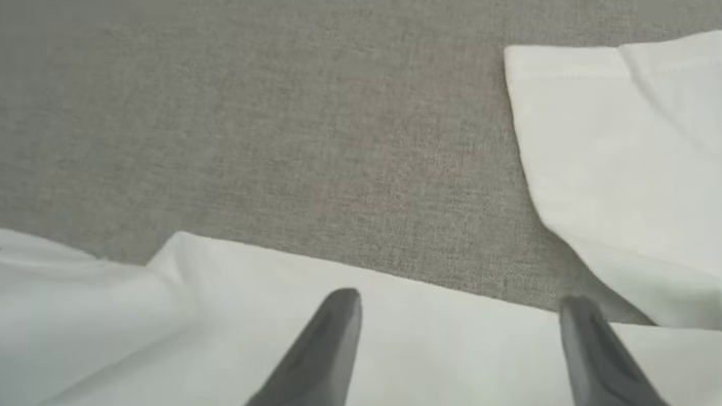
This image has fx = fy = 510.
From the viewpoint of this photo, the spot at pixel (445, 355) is 14.2 centimetres away.
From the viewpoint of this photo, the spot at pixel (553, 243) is 15.7 centimetres away.
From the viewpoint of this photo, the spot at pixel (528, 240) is 15.8 centimetres away.
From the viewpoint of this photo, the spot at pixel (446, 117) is 18.7 centimetres away.
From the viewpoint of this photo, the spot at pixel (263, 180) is 18.1 centimetres away.
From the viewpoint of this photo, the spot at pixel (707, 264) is 14.5 centimetres away.
